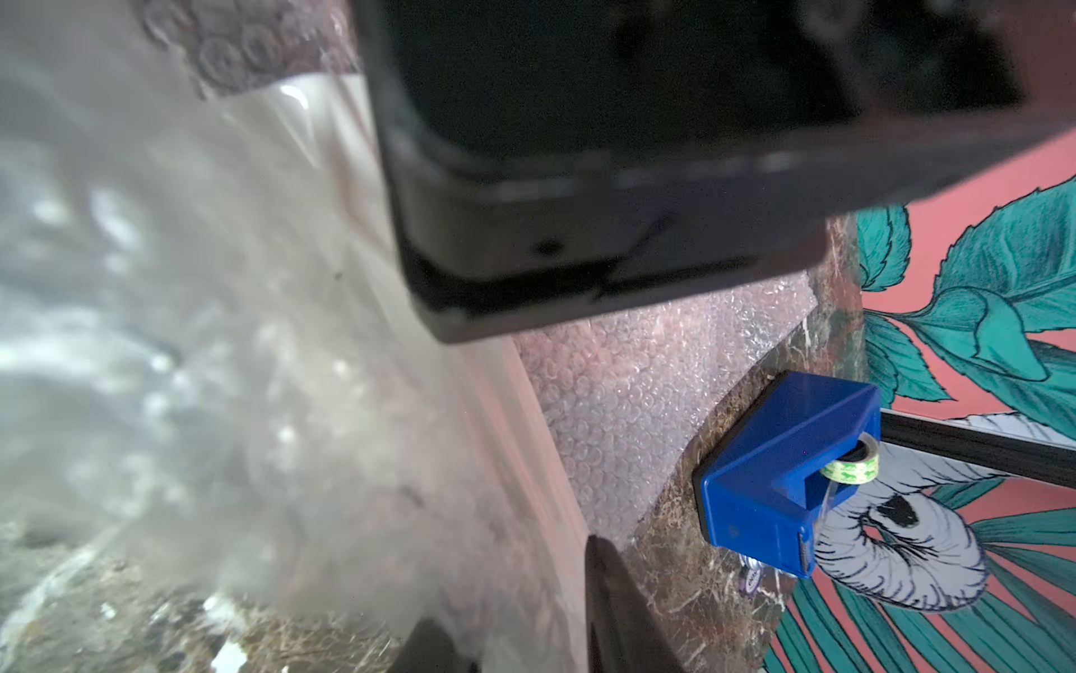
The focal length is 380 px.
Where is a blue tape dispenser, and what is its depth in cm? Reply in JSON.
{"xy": [786, 466], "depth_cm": 24.6}
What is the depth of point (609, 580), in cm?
7.7
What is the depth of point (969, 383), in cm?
45.6
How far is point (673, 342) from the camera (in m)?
0.230
